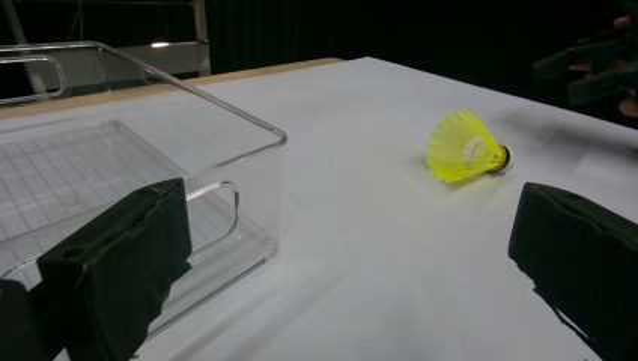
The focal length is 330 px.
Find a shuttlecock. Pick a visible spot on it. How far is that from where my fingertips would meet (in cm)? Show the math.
Where the fingertips would meet: pixel (347, 202), depth ≈ 11.4 cm
Shuttlecock: pixel (462, 149), depth ≈ 29.3 cm
Ahead = object depth − fingertip depth = 29.3 − 11.4 = 17.9 cm
Right of the fingertips ≈ 11.9 cm
Down from the fingertips ≈ -3.6 cm
Straight-line distance = √(ahead² + right² + down²) = √(17.9² + 11.9² + (-3.6)²) = 21.8 cm
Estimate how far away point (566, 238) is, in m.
0.07
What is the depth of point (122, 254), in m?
0.06
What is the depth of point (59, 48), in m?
0.29
